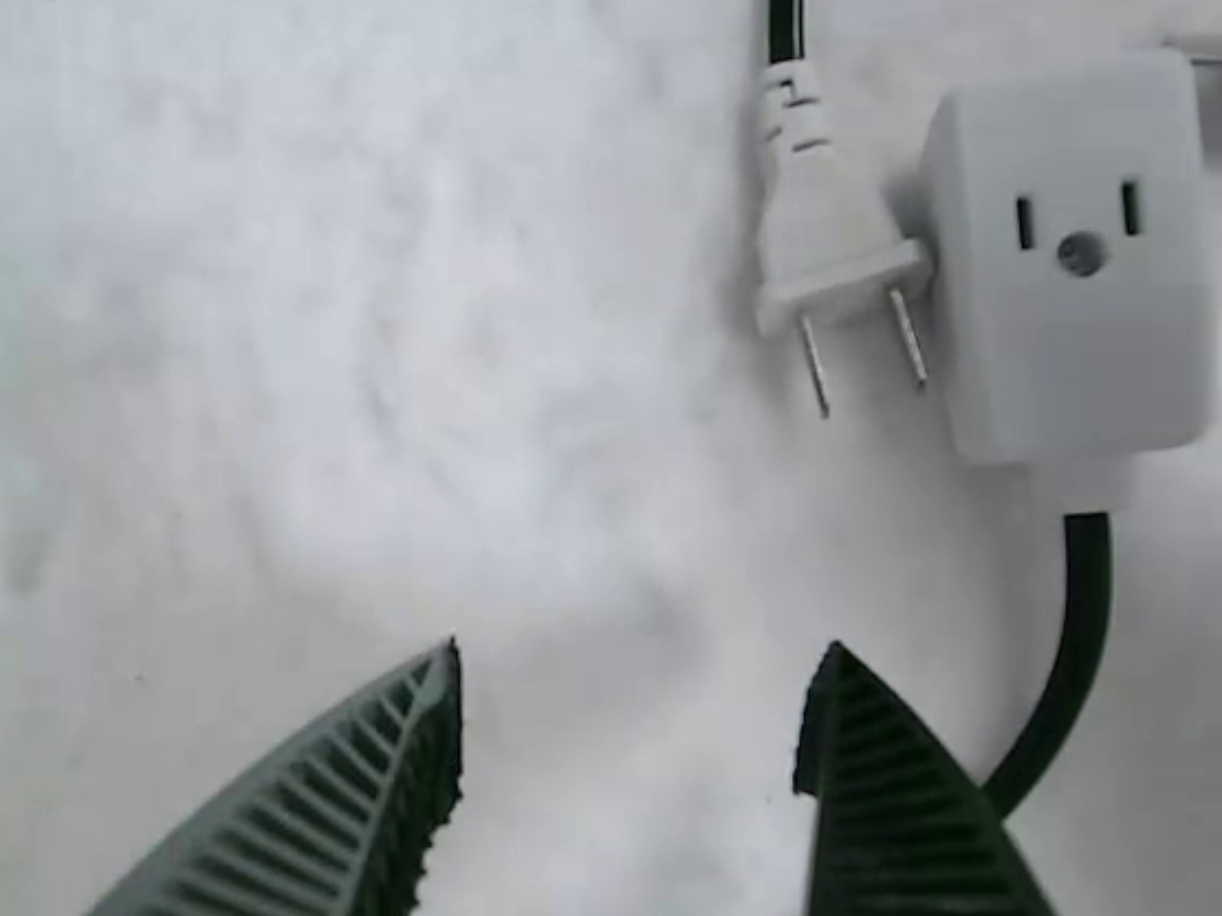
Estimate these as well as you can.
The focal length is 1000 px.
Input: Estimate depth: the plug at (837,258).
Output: 13.3 centimeters
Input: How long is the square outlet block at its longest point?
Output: 4.4 centimeters
